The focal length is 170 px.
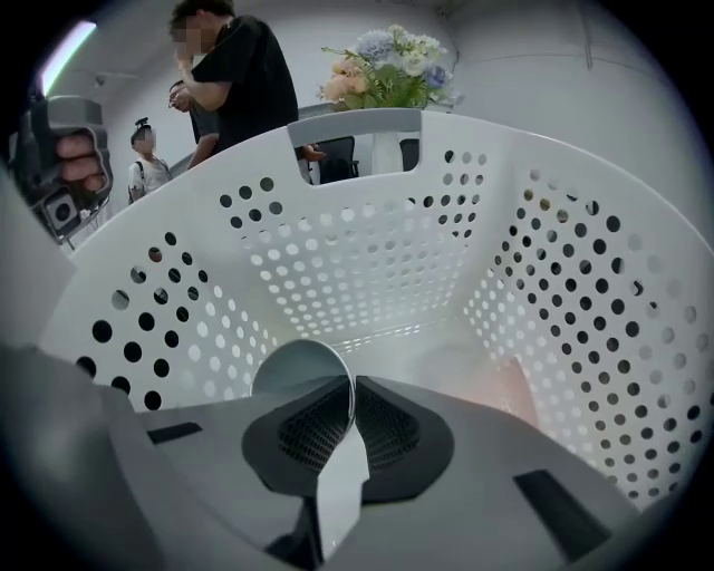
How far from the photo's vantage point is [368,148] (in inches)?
74.03

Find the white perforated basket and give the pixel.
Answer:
(367, 258)

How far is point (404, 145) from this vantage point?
106.0 centimetres

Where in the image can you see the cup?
(298, 367)

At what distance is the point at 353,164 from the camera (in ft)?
5.389

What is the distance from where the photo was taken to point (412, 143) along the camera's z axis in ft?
3.323

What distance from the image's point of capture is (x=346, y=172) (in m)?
1.752
